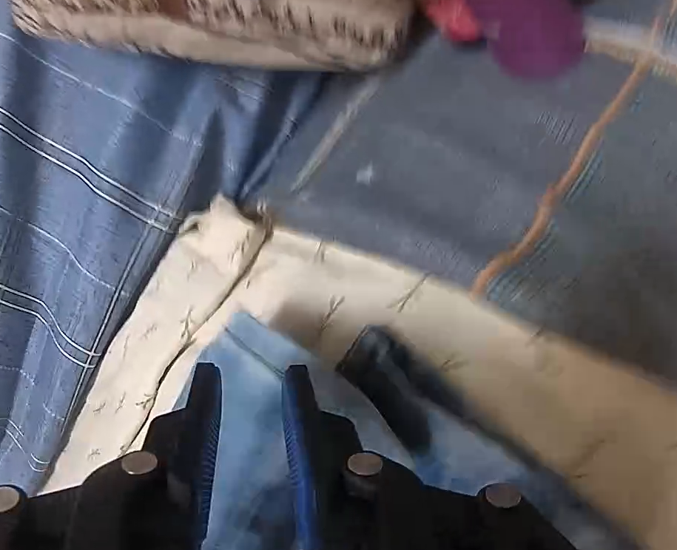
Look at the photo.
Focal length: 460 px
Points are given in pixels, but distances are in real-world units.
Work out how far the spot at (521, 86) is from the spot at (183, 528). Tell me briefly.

About 26.8 cm, straight-line.

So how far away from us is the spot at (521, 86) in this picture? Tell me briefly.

Somewhere near 23.9 cm.

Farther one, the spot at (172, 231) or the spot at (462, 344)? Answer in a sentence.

I think the spot at (172, 231).

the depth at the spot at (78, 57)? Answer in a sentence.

It's roughly 36.9 cm from the lens.

